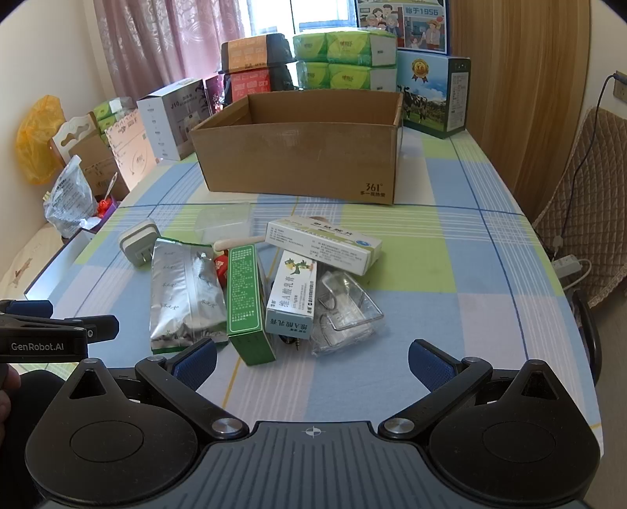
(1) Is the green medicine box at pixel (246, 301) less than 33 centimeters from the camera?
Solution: yes
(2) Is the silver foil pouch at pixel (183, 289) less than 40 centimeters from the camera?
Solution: yes
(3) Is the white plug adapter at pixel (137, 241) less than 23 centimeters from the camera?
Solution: no
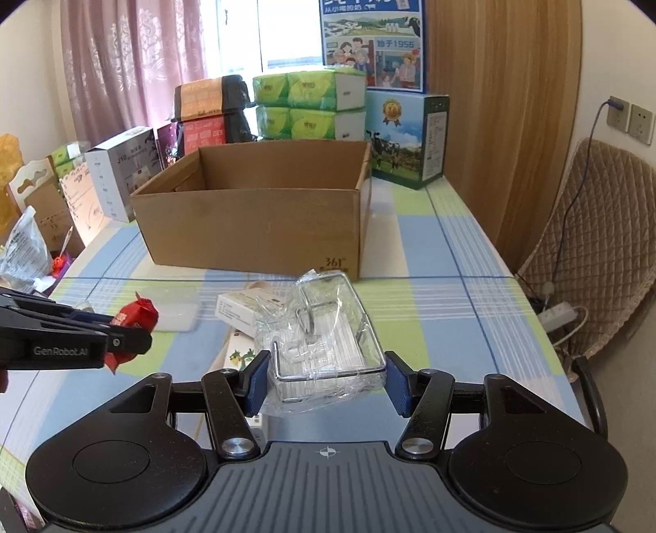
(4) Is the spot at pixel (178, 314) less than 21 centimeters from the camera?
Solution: no
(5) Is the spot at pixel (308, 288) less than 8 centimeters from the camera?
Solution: no
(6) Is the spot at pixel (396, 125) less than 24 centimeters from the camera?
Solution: no
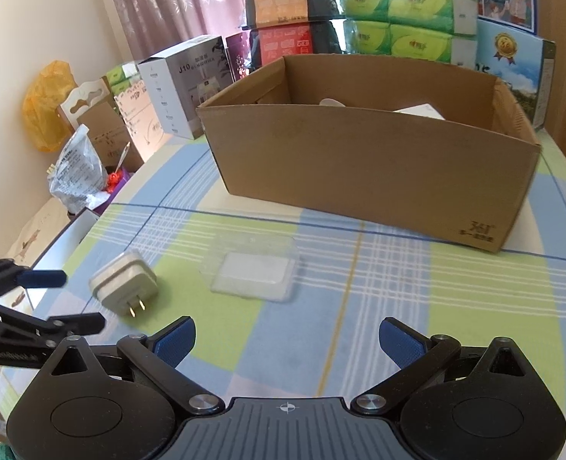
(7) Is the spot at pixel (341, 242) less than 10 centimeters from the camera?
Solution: no
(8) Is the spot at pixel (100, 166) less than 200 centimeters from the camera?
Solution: yes
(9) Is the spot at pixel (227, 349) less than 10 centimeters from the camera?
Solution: no
